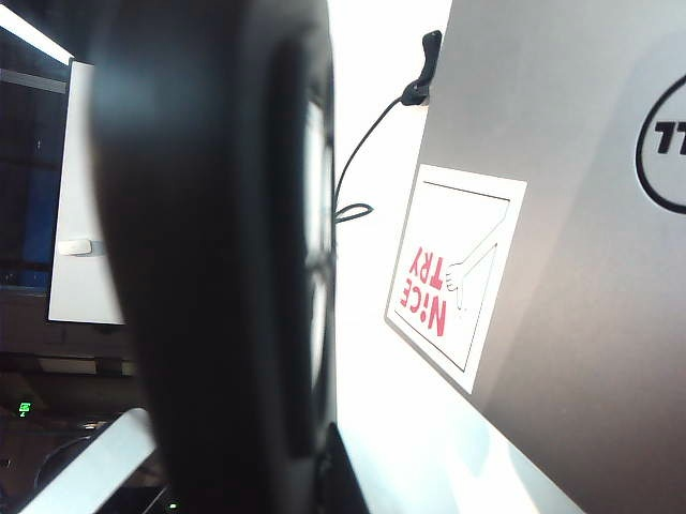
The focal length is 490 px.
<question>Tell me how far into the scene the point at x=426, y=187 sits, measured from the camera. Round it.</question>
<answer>10 in</answer>
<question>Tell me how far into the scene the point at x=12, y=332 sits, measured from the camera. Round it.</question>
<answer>151 in</answer>
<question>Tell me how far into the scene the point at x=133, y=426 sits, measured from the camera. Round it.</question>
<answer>7 in</answer>
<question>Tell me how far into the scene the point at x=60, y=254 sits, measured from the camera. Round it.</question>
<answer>97 in</answer>
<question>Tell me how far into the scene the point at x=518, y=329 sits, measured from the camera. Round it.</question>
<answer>7 in</answer>
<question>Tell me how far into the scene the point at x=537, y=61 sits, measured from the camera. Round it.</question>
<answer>8 in</answer>
